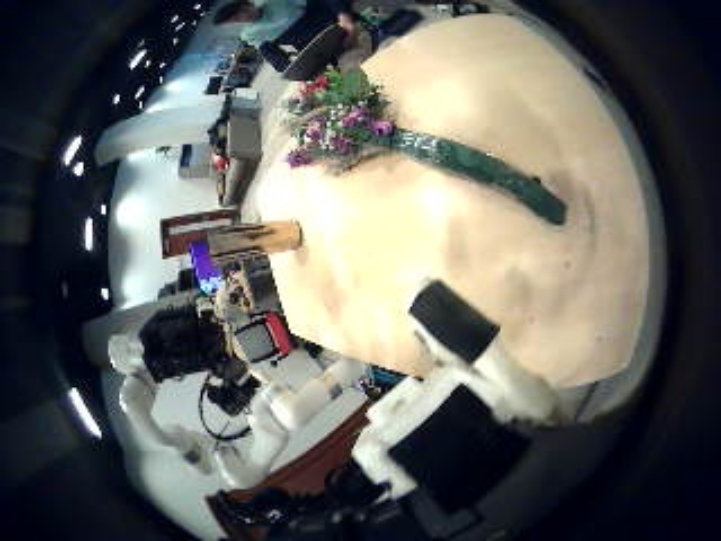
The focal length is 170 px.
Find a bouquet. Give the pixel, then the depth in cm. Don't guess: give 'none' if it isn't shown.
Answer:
384,140, 21.9 cm
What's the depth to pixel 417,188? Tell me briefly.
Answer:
About 27.1 cm.
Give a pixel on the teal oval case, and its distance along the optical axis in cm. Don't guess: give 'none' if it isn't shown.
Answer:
none
